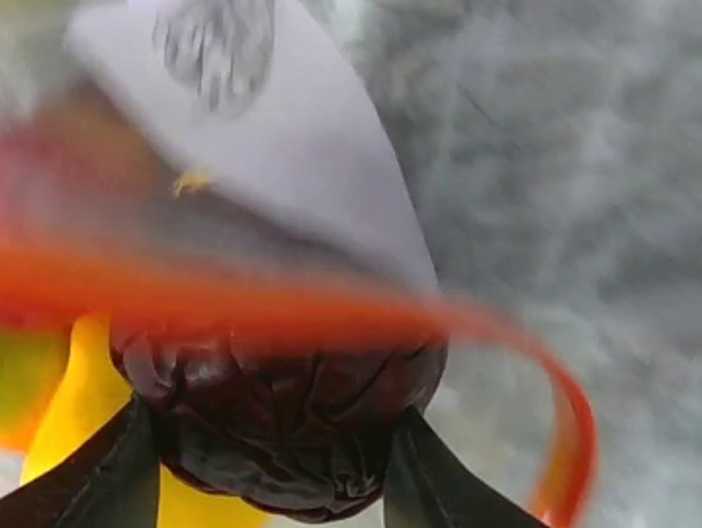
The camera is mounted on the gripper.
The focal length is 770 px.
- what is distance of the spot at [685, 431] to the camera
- 16.2 centimetres
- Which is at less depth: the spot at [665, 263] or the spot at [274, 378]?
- the spot at [274, 378]
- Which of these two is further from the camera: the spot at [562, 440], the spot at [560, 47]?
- the spot at [562, 440]
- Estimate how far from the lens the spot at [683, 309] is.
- 15.0 centimetres
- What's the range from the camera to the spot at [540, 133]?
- 14.8 centimetres
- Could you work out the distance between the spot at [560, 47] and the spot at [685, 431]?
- 8.3 centimetres
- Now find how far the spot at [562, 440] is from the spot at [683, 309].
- 4.7 centimetres
